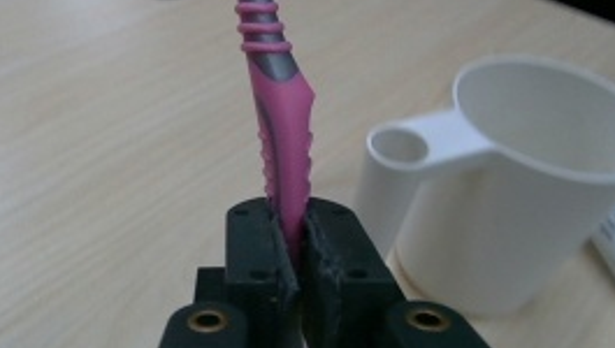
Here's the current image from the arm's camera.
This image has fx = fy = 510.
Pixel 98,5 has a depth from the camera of 42.2 cm.
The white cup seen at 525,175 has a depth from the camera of 18.3 cm.
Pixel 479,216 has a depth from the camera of 20.4 cm.
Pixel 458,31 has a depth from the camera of 45.1 cm.
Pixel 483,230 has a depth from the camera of 20.7 cm.
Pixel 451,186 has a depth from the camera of 20.5 cm.
